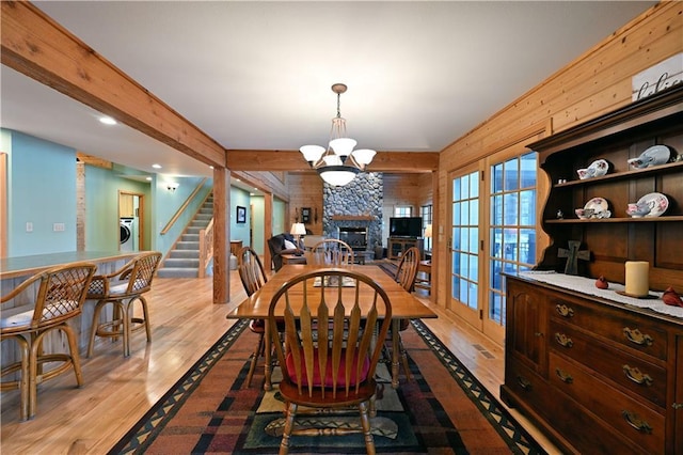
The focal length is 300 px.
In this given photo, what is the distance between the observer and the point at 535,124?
247 centimetres

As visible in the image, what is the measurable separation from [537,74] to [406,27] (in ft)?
4.00

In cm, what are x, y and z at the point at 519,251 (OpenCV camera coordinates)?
(164, 22, 277)

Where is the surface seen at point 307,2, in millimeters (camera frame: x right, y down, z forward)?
(-170, -1137, 1517)

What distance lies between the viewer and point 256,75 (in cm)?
226

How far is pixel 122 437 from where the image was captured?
65.3 inches

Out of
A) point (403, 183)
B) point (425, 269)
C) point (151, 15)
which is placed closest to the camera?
point (151, 15)

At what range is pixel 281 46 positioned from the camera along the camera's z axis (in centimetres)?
188

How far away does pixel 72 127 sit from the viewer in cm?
350

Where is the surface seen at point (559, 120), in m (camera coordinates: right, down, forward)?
(1.62, -0.80, 2.23)

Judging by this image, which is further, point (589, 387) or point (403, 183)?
point (403, 183)

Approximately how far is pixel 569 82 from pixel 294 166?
342 cm

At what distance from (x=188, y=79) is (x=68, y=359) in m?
2.26

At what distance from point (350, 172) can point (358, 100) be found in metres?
0.68

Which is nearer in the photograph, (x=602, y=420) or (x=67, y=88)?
(x=602, y=420)

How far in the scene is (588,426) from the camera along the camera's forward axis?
1397 millimetres

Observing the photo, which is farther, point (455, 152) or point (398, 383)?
point (455, 152)

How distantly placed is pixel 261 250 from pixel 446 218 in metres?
8.50

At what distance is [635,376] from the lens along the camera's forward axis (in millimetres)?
1189

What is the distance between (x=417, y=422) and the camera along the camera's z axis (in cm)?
180

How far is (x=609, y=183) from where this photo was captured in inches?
68.7

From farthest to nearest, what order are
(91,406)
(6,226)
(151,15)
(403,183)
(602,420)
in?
(403,183), (6,226), (91,406), (151,15), (602,420)

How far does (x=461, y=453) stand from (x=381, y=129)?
3.07 metres
